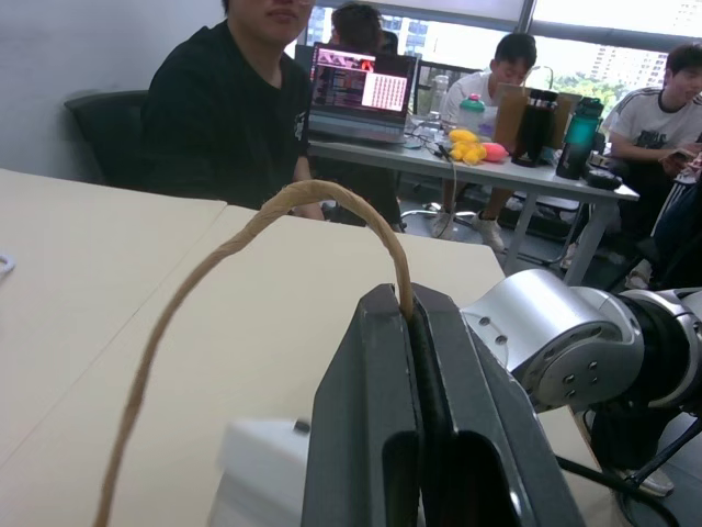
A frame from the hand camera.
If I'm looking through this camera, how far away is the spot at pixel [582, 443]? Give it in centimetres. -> Maybe 35 centimetres.
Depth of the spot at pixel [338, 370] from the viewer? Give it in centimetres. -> About 7 centimetres from the camera.
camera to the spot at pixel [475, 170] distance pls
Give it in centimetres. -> Somewhere near 118 centimetres.
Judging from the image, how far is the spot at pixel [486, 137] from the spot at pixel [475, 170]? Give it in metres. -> They're about 0.26 metres apart.
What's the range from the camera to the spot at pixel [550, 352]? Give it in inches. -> Roughly 8 inches from the viewpoint.
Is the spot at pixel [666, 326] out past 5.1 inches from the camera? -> Yes
